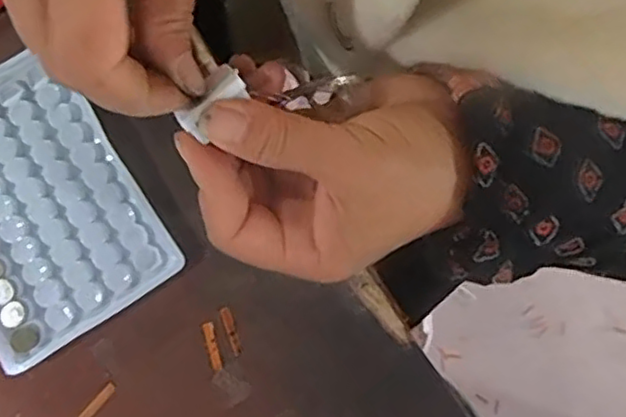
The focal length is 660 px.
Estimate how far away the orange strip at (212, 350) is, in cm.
30.6
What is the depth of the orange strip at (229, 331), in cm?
30.7
